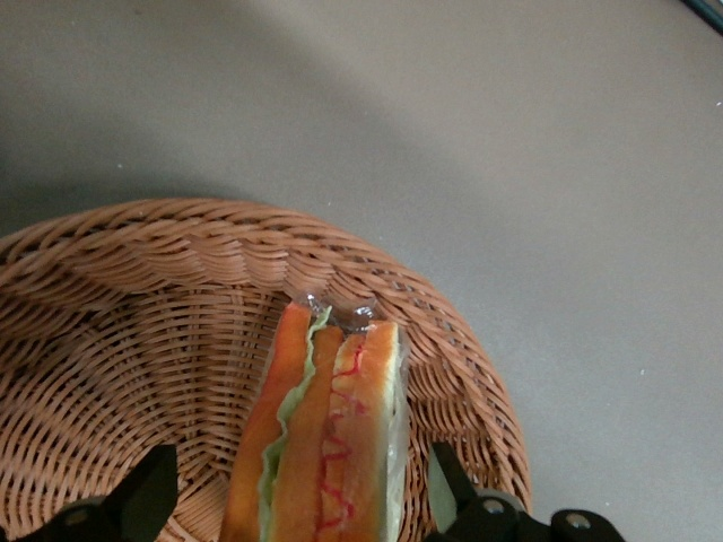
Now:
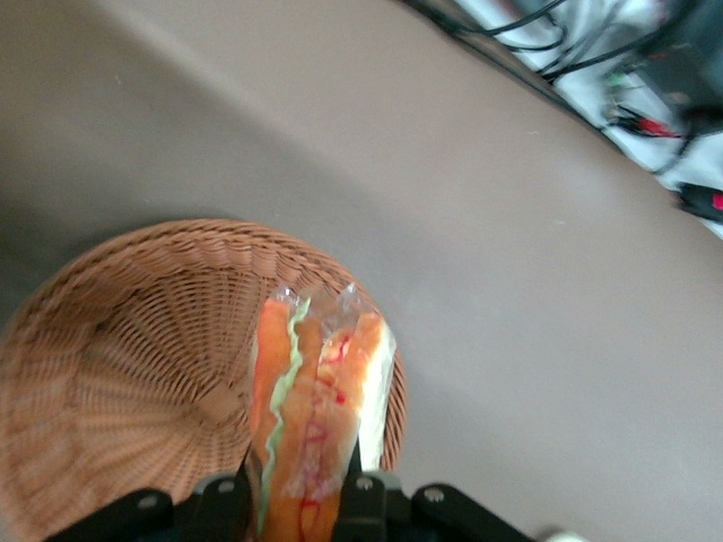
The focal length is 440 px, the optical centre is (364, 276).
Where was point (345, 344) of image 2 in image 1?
moved
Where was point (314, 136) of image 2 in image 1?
[396, 81]
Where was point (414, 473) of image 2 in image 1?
out of view
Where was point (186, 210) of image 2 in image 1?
[185, 186]
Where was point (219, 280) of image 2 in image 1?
[230, 305]
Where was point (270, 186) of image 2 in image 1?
[322, 157]
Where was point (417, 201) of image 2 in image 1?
[544, 197]
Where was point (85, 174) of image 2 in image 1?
[19, 113]
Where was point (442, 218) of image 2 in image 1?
[579, 226]
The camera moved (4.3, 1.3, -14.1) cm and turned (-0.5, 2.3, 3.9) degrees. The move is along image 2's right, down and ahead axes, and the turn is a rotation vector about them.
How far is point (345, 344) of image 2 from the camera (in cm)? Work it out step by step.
In image 1: it moved, so can't triangulate
Depth by eye ≈ 14.9 cm
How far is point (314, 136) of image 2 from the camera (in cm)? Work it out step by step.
In image 1: (396, 81)
Lens distortion: small
Corrected for the turn = (396, 81) rotated by (0.5, -2.3, -3.9) degrees = (365, 76)
Parallax in y = 76 - 136 = -60 px
Pixels from centre = 76 - 276 = -200 px
Depth = (focal length · move down - pixels from centre · move ahead) / parallax = (440 · 1.3 - (-200) · (-14.1)) / (-60) = (572 - 2820) / (-60) = -2248 / (-60) = 37.5 cm
